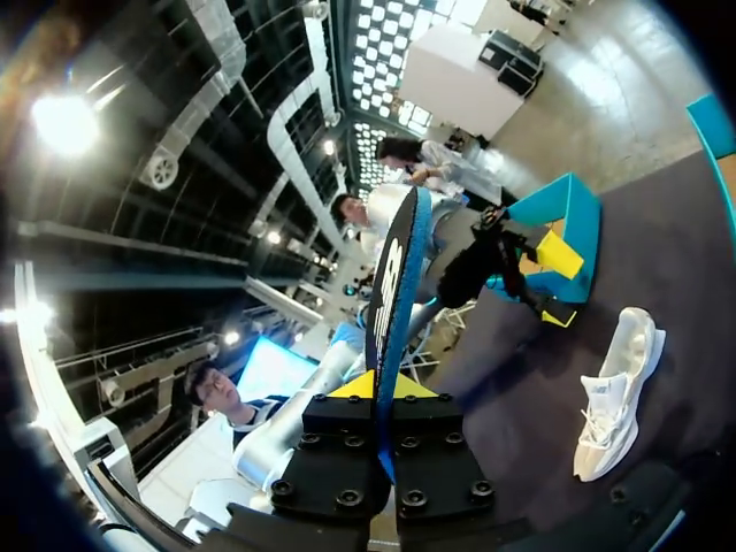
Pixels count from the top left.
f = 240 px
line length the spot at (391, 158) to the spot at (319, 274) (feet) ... 22.8
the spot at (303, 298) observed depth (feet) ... 25.1
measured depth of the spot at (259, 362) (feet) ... 5.8
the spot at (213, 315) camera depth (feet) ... 17.5
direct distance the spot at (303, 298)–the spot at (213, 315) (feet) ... 10.0
